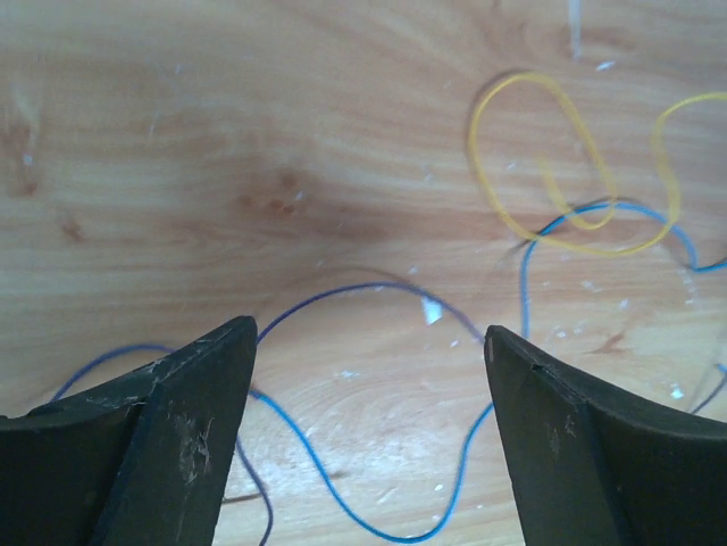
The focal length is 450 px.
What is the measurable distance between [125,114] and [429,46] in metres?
0.13

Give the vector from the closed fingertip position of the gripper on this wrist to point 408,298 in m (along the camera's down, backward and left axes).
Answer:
(-0.009, -0.051, -0.018)

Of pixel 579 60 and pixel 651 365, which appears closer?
pixel 579 60

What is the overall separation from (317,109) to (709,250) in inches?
9.91

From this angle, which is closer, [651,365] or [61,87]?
[61,87]

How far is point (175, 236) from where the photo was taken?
0.17 metres

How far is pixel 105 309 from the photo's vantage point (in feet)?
0.52

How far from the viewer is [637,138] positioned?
0.795 ft

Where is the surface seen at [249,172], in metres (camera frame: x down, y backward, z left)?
(-0.041, -0.173, 0.047)

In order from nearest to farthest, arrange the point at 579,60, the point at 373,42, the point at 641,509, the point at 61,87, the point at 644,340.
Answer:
1. the point at 641,509
2. the point at 61,87
3. the point at 373,42
4. the point at 579,60
5. the point at 644,340

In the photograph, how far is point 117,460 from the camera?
70 mm

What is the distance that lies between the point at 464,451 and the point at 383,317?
0.264ft

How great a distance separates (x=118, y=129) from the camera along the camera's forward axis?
15.6 cm

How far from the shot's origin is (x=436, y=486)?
21.2 cm

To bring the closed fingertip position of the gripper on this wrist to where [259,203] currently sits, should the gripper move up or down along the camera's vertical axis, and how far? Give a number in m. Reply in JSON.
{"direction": "up", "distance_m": 0.048}

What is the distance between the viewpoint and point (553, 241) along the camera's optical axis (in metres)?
0.23

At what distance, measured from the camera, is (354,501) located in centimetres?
19.8

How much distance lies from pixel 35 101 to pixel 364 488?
19.6cm

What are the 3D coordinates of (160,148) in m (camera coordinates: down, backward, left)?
(-0.047, -0.161, 0.077)

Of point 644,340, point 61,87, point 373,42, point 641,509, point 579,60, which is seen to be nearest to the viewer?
point 641,509

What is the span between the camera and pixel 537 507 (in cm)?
10.0

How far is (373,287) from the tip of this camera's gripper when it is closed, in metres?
0.05

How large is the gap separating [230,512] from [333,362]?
2.88 inches

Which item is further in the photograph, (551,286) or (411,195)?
(551,286)

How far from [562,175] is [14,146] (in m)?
0.23

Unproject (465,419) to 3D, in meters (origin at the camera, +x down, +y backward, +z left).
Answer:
(0.069, -0.215, -0.046)

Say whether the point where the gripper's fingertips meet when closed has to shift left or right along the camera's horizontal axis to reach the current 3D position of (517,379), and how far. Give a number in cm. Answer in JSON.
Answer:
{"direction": "right", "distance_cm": 3.9}
